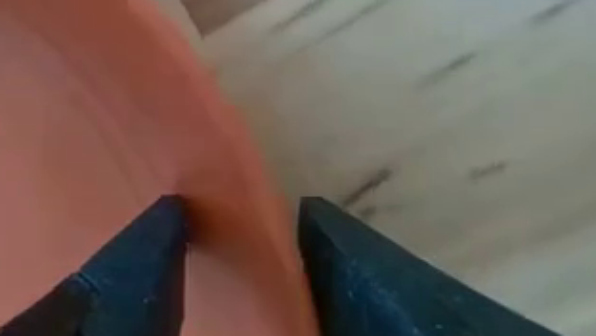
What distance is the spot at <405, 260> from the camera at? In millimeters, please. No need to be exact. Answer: 85
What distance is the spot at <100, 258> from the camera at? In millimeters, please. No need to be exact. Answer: 76
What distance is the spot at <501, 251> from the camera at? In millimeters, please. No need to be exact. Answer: 115
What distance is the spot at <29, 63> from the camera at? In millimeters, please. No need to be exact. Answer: 101
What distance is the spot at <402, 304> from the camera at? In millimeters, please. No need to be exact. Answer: 72
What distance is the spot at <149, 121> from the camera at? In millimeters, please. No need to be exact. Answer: 100
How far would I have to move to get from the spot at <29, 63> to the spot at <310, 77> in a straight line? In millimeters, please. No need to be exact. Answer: 49
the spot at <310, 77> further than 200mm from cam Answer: No.
